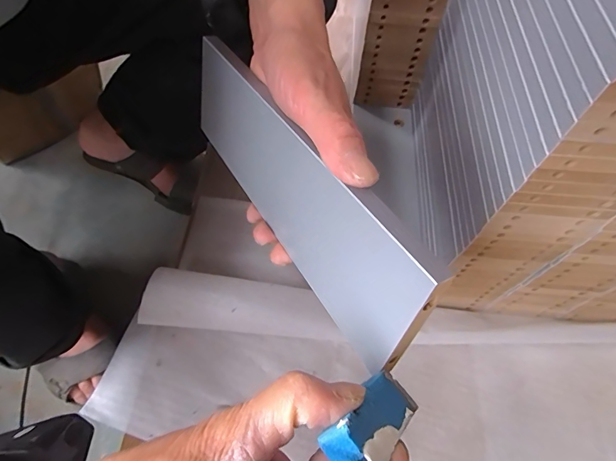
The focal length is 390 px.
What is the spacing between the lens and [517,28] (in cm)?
27.1

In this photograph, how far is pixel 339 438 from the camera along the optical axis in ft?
0.51

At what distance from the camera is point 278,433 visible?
15.6cm

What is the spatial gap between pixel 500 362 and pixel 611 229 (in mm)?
201

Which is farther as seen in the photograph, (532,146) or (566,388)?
(566,388)

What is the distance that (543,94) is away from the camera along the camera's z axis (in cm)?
23.7

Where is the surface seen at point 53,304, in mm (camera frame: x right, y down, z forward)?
(-259, 76, 400)

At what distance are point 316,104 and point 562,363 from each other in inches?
16.07

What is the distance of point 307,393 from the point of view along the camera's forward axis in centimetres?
16.2

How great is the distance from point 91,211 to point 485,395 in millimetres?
640

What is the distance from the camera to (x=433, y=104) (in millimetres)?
448

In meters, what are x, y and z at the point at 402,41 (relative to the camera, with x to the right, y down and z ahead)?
(0.112, -0.223, 0.465)

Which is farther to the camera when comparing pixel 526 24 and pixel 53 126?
pixel 53 126

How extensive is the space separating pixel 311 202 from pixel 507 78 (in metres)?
0.17

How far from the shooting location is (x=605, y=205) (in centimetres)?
26.5

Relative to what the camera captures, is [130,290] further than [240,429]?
Yes

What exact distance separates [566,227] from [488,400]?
21.9 cm

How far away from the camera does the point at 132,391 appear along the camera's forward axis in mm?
400

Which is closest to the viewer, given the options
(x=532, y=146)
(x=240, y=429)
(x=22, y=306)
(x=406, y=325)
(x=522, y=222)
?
(x=240, y=429)

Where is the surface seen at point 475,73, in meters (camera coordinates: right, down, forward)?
(0.142, -0.134, 0.335)

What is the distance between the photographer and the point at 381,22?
445 millimetres

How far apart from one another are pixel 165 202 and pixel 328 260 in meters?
0.51

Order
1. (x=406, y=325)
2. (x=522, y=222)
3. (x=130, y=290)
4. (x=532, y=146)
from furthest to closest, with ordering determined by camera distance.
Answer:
(x=130, y=290) > (x=522, y=222) > (x=532, y=146) > (x=406, y=325)
